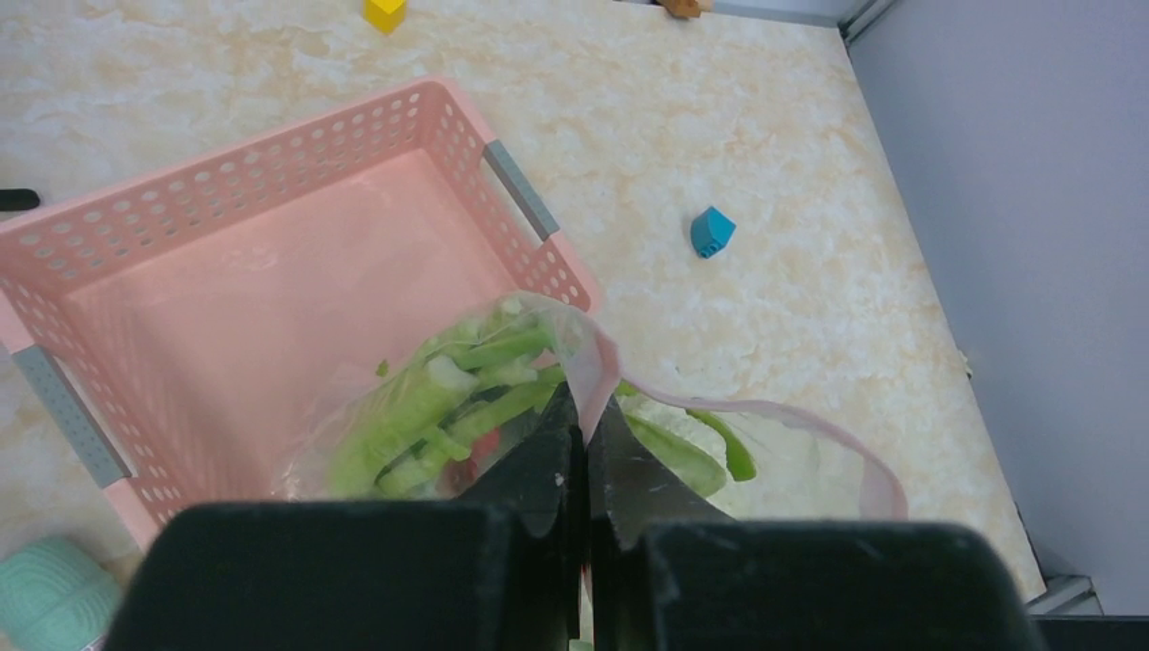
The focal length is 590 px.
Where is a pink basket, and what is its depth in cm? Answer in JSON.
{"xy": [273, 263], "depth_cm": 41.8}
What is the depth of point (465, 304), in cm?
46.5
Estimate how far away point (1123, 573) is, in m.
0.61
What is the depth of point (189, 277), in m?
0.40
